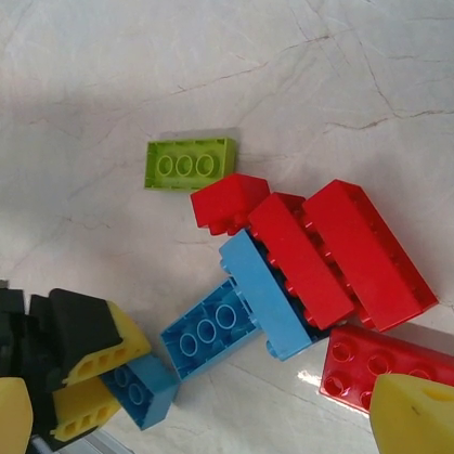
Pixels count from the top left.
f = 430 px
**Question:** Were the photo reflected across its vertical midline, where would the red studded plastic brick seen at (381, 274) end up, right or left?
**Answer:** left

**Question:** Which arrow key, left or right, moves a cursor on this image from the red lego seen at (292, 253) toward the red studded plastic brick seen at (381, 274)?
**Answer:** right

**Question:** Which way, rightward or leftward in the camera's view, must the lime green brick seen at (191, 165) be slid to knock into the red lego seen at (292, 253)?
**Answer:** rightward

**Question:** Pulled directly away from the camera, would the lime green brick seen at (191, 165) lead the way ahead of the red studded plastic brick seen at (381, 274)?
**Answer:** yes

